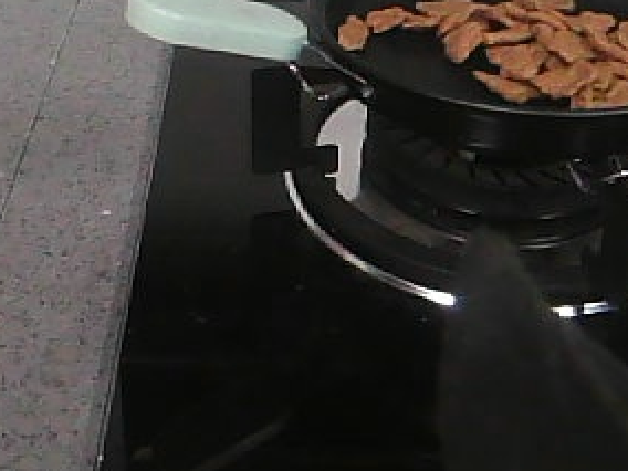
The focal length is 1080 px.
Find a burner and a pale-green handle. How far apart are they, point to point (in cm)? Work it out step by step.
Burner: at (613, 228), depth ≈ 37.5 cm
Pale-green handle: at (175, 16), depth ≈ 34.9 cm
Difference in the image plane ≈ 16.6 cm
Depth difference = 37.5 - 34.9 = 2.6 cm
Total distance = sqrt(difference in the image plane^2 + depth difference^2) = sqrt(16.6^2 + 2.6^2) = 16.8 cm
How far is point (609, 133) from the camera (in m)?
0.35
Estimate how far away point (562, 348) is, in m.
0.10
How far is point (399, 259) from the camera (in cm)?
40.1
